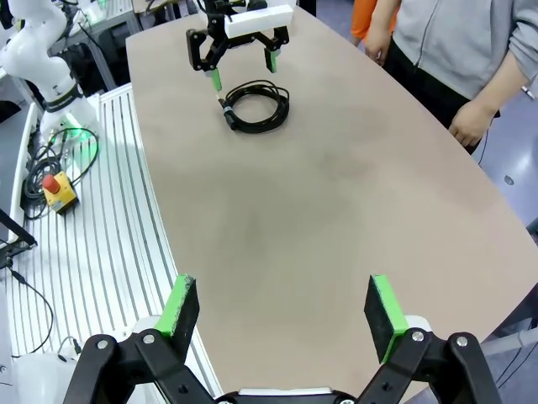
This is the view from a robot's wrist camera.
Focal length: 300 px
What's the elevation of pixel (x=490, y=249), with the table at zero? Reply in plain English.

Measured up from the table, pixel (x=490, y=249) is at 0.0 inches.

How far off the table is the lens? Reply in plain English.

The camera is 16.4 inches above the table.

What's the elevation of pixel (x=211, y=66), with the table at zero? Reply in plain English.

Relative to the table, the height of pixel (x=211, y=66) is 7.2 inches.

